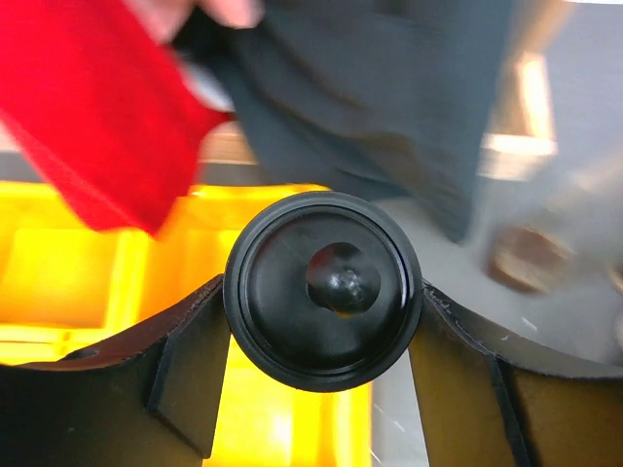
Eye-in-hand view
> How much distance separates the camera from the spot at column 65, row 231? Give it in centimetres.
36.3 centimetres.
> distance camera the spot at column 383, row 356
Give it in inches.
Looks like 4.5 inches.
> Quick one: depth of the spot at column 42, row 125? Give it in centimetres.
It's roughly 10.9 centimetres from the lens.
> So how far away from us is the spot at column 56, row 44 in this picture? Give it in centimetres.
10.6 centimetres or so.
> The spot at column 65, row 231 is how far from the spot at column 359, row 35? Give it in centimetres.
Best guess: 33.1 centimetres.
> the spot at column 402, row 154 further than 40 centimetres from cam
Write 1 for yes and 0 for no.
0
